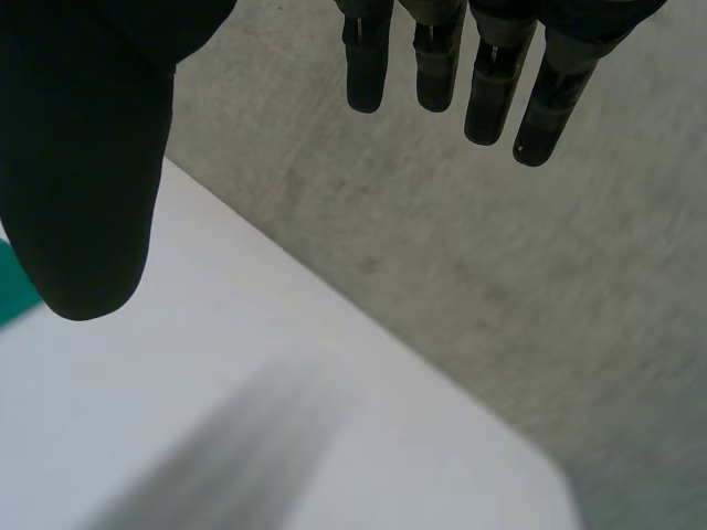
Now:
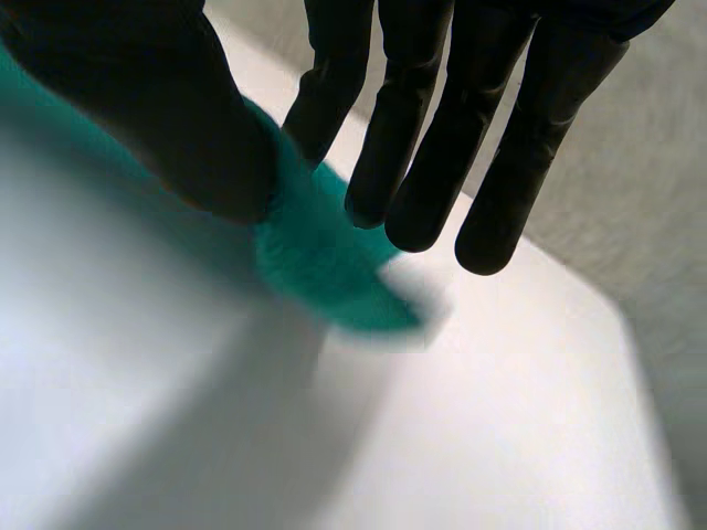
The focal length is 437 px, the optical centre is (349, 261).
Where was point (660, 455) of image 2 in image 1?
out of view
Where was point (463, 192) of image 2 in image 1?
[415, 354]
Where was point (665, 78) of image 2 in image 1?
[585, 273]
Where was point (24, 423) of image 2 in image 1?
out of view
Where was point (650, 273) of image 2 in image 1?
[587, 438]
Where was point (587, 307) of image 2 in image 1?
[534, 479]
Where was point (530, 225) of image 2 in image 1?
[478, 388]
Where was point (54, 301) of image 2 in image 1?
out of view
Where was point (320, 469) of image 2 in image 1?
out of view
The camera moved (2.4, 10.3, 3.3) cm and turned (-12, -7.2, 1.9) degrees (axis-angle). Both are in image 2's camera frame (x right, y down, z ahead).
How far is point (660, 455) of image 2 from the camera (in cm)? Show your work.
Match in image 1: out of view, so can't triangulate
Depth ≈ 42.3 cm
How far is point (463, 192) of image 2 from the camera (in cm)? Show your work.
Match in image 1: (415, 354)
Lens distortion: small
Corrected for the turn = (415, 354) rotated by (12, 7.2, -1.9) degrees = (472, 259)
Disparity in y = 259 − 192 = 67 px
Pixels from centre = 259 − 261 = -2 px
Depth = (focal length × move down − pixels from centre × move ahead) ÷ disparity = (437 × 10.3 − (-2) × 3.3) ÷ 67 = (4501.1 − (-6.6)) ÷ 67 = 4507.7 ÷ 67 = 67.3 cm
